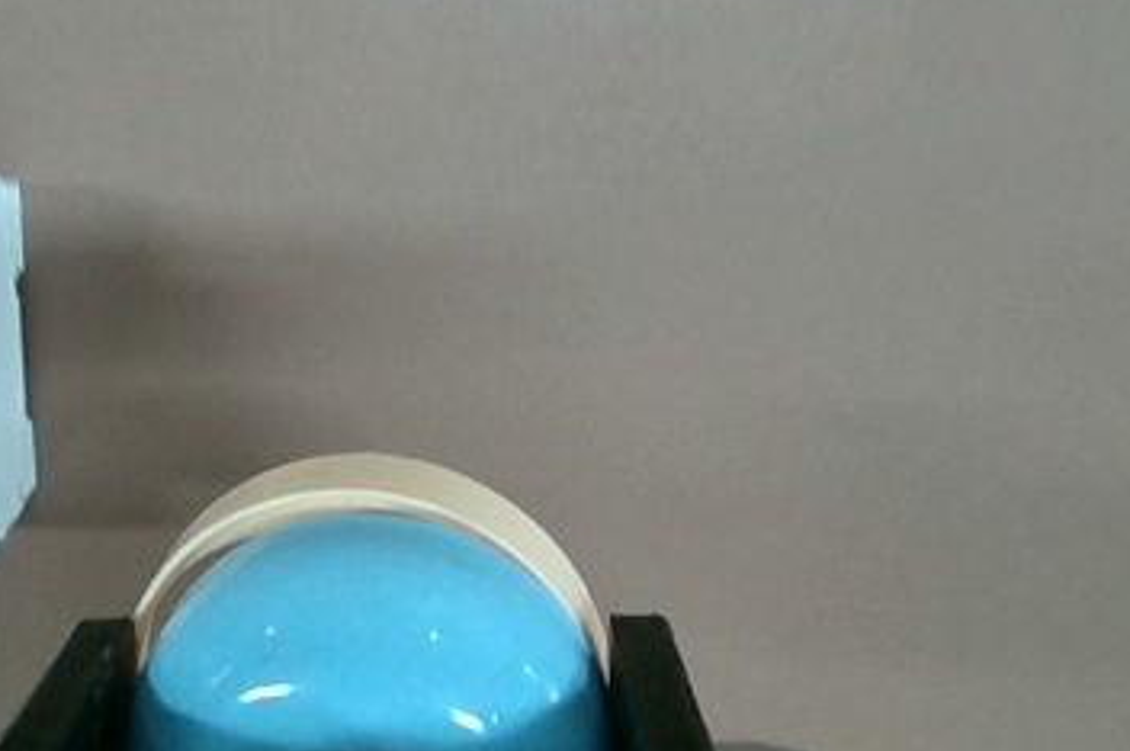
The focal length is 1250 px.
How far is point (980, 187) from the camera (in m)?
0.30
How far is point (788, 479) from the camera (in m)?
0.30
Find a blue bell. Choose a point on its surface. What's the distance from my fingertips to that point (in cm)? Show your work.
Where the fingertips would meet: pixel (367, 672), depth ≈ 16.4 cm
Blue bell: pixel (370, 730), depth ≈ 12.4 cm
Forward = object depth - fingertip depth = 12.4 - 16.4 = -4.0 cm
Right of the fingertips ≈ 0.3 cm
Down from the fingertips ≈ -0.9 cm
Straight-line distance = √(forward² + right² + down²) = √((-4.0)² + 0.3² + (-0.9)²) = 4.1 cm
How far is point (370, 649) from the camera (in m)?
0.13
